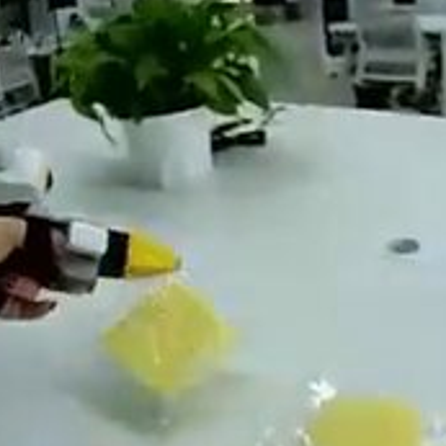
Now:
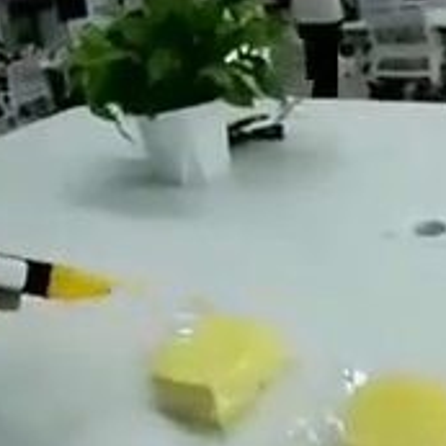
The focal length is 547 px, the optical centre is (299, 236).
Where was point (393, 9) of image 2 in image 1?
[382, 12]
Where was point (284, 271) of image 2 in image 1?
[261, 282]
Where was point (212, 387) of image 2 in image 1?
[188, 394]
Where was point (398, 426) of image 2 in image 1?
[362, 442]
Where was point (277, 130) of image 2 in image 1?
[259, 136]
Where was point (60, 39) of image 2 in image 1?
[48, 27]
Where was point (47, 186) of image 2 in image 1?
hidden
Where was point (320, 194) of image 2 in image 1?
[299, 205]
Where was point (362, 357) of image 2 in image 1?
[330, 371]
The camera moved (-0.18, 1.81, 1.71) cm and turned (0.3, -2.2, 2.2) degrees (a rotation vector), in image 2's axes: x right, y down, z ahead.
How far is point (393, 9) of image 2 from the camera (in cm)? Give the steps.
Same point in image 1: (382, 12)
Lens distortion: too large to triangulate
Estimated depth ≈ 329.3 cm
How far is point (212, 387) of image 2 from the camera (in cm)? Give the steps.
Same point in image 1: (188, 394)
Lens distortion: too large to triangulate
Estimated depth ≈ 37.2 cm
